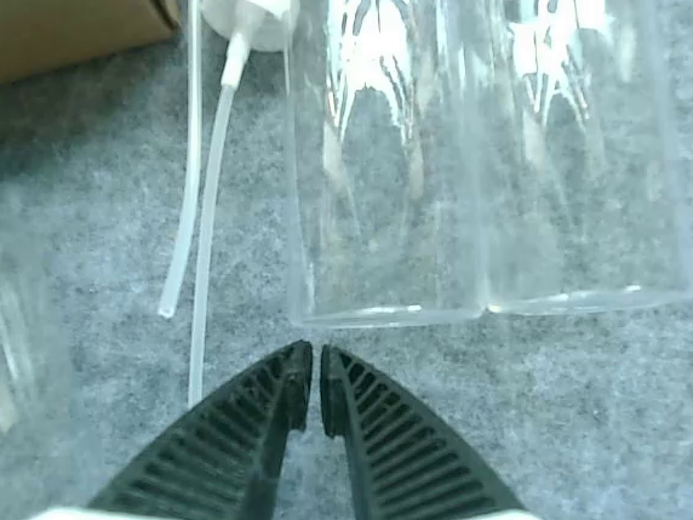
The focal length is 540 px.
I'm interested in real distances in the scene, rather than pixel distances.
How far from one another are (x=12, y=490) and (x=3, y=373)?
2.8cm

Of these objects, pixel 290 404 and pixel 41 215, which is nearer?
pixel 290 404

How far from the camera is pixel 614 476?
0.13 metres

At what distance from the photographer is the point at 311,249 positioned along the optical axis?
0.463 ft

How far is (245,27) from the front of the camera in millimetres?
137

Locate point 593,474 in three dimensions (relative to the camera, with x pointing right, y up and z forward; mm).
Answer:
(59, -51, 131)

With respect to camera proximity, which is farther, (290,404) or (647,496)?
(647,496)

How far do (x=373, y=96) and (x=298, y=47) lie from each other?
0.081 ft

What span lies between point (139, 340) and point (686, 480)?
0.14 metres

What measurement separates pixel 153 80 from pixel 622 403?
0.15 metres

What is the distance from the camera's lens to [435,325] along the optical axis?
0.451ft

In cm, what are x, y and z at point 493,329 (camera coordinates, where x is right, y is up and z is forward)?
(3.7, -1.7, 13.7)

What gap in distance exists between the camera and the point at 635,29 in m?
0.15

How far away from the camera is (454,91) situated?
0.14 meters

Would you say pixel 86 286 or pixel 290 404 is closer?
pixel 290 404

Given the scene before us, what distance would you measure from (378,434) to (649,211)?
3.71 inches

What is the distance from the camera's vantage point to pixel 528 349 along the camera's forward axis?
0.14 meters

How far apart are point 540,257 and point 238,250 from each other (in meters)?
0.08

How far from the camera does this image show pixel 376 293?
13.9 centimetres

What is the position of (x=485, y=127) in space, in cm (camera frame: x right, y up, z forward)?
(3.7, 3.5, 14.4)

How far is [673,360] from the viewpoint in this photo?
0.13 metres
